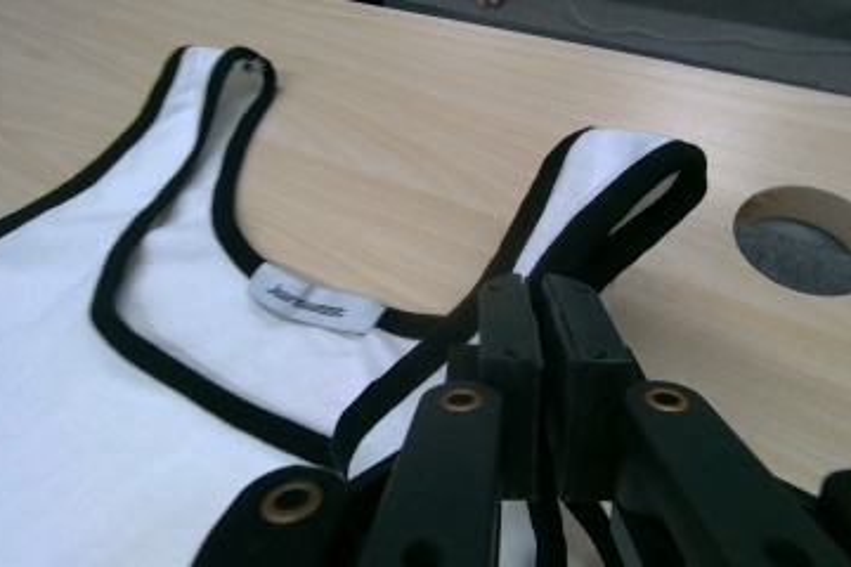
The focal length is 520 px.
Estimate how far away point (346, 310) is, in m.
0.183
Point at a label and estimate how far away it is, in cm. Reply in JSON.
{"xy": [313, 301], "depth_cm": 18.7}
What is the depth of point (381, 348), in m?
0.175
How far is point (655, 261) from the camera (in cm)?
18.3
